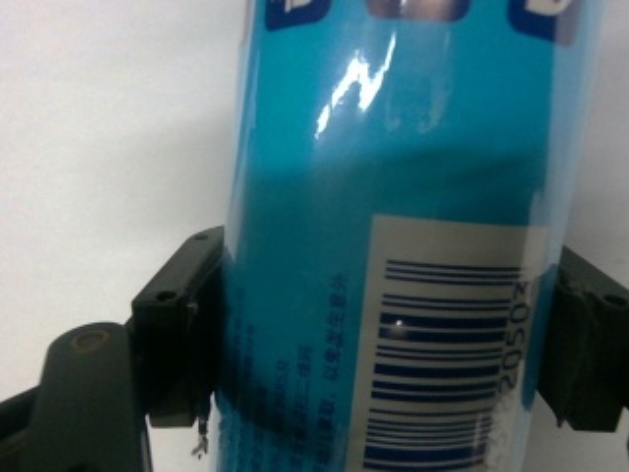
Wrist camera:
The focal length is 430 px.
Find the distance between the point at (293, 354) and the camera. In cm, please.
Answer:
6.4 centimeters.
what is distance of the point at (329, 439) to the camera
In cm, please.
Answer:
6.4 centimeters.
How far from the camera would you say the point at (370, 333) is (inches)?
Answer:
2.4 inches.
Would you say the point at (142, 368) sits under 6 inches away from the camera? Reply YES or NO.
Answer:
YES.
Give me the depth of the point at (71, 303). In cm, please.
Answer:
14.8 centimeters.
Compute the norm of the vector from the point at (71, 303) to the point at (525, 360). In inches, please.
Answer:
5.6 inches.
